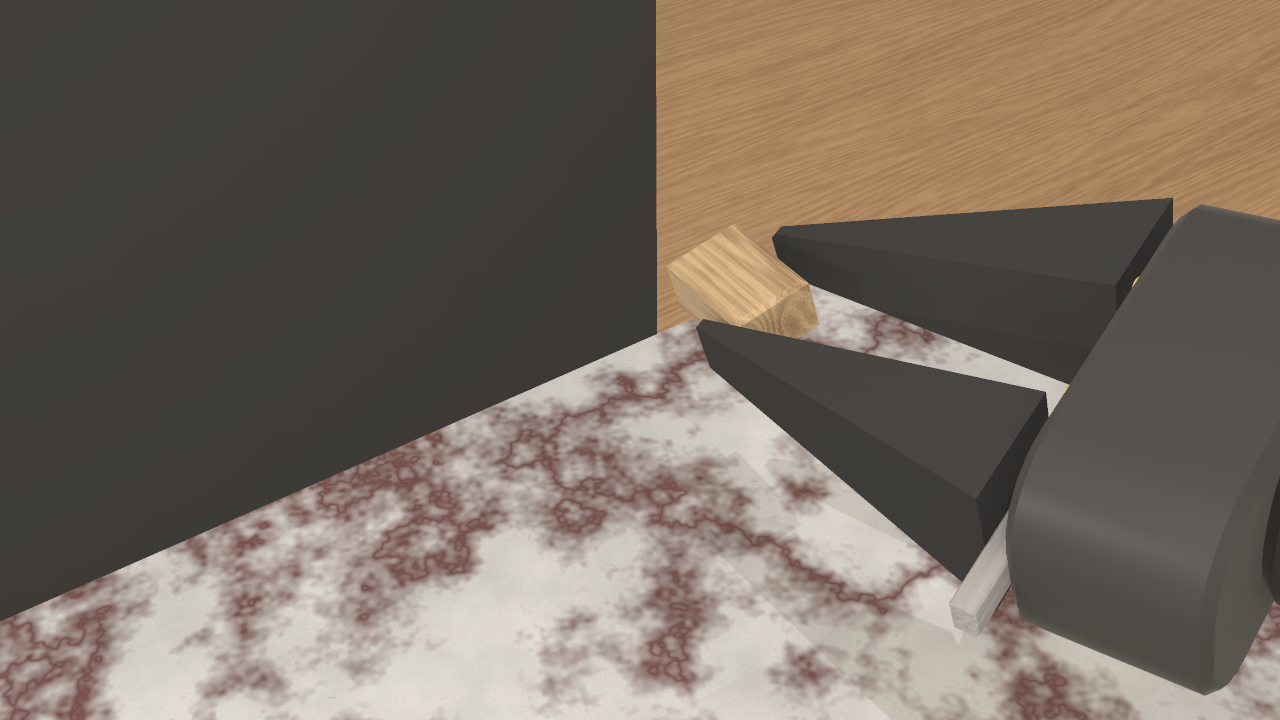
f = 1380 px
- Distance from camera to point <960, 37> minus distance to point <1256, 259>: what is it?
[A] 428.8 centimetres
[B] 125.7 centimetres
[C] 232.2 centimetres
[D] 792.0 centimetres
- [C]
- How far back from the block at pixel <743, 286> is point <911, 171> along the optical axis?
[A] 189.9 centimetres
[B] 393.0 centimetres
[C] 813.3 centimetres
[D] 91.8 centimetres
- [A]
- Which sits further from the lens, point <457, 111> or point <1022, 9>?
[A] point <457, 111>
[B] point <1022, 9>
- [B]
- Say the depth of point <717, 361>.
[A] 35.3 centimetres
[B] 19.3 centimetres
[C] 64.4 centimetres
- [A]
- How distant is the block at pixel <743, 286> from point <457, 111>?
[A] 25.0 centimetres
[B] 54.4 centimetres
- [B]
- Report the depth value at point <1205, 580>.
[A] 24.8 centimetres
[B] 42.5 centimetres
- [A]
